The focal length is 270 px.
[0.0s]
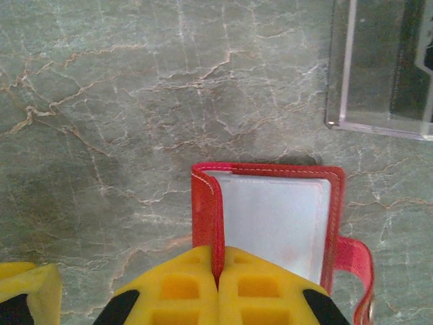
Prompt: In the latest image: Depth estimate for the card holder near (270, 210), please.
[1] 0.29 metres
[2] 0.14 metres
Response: [2] 0.14 metres

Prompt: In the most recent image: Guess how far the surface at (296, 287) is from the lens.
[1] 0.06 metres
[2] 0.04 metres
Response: [1] 0.06 metres

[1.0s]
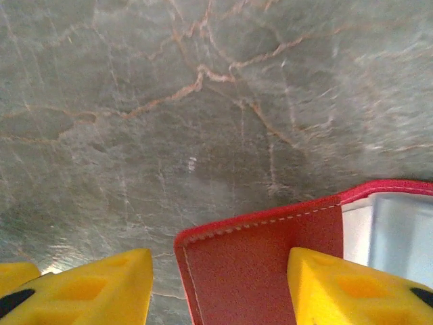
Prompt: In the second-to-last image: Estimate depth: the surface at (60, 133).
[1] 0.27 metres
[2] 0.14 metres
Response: [2] 0.14 metres

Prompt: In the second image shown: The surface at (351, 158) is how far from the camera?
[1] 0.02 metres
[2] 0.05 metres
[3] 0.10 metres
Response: [3] 0.10 metres

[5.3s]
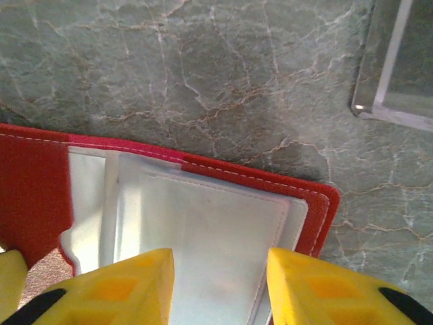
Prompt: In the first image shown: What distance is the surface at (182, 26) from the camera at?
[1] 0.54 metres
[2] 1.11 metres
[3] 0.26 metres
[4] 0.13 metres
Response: [4] 0.13 metres

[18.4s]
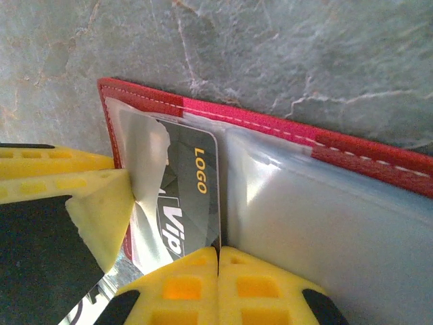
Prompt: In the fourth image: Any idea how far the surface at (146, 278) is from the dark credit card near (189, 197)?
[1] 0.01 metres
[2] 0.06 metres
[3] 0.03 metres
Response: [3] 0.03 metres

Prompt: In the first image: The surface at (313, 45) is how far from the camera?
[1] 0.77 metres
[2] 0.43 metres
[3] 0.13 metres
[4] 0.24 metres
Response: [3] 0.13 metres

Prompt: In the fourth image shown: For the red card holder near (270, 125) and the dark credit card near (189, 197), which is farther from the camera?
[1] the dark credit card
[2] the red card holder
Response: [1] the dark credit card

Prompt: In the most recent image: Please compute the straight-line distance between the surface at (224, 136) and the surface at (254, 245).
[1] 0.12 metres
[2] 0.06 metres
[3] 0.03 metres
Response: [3] 0.03 metres

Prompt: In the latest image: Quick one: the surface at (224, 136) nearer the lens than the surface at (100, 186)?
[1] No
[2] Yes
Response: [2] Yes

